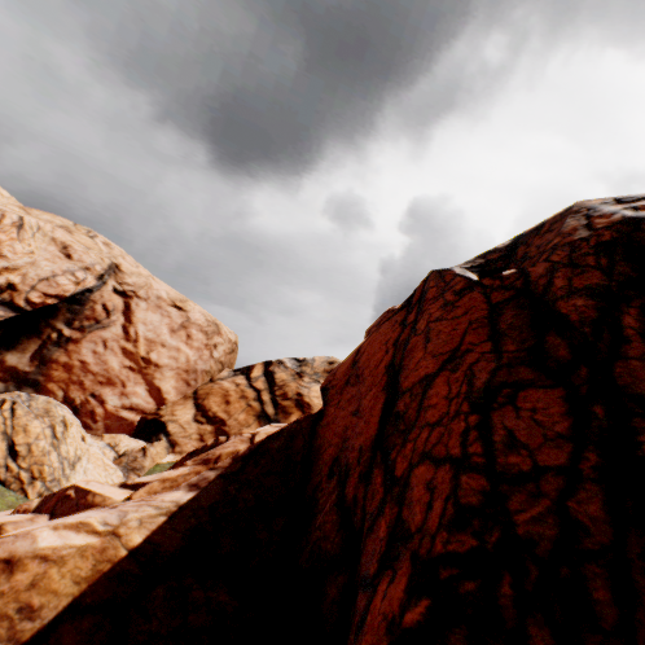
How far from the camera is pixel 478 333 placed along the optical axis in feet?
30.1

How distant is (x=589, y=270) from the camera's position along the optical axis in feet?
28.8

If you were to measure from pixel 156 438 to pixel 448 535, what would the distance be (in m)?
33.9

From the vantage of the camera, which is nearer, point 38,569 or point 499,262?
point 38,569

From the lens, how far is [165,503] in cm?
1130

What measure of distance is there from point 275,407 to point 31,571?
1143 inches

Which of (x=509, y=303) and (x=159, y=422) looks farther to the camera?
(x=159, y=422)

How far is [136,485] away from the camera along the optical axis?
58.2ft

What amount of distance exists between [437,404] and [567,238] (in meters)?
5.16

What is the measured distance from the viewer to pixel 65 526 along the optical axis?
32.6ft

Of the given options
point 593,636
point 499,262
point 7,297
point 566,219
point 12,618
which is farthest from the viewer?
point 7,297

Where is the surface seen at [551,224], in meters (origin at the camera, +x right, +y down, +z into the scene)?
(6.49, -2.77, 12.01)

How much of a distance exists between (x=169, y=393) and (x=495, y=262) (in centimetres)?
3345

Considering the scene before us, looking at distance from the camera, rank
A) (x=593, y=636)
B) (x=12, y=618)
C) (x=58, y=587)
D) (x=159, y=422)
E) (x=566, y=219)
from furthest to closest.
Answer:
1. (x=159, y=422)
2. (x=566, y=219)
3. (x=58, y=587)
4. (x=12, y=618)
5. (x=593, y=636)

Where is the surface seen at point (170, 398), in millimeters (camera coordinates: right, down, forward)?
(-14353, 7182, 38601)

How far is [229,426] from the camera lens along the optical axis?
1429 inches

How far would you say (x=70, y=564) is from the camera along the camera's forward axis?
923 cm

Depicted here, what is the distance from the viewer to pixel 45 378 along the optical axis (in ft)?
110

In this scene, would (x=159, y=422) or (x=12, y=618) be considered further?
(x=159, y=422)

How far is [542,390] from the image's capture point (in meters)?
7.57

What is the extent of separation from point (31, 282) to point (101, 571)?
3076cm

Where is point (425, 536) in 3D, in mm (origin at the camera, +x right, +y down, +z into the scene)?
(1612, 3370, 6571)

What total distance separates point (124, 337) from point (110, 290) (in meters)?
4.53
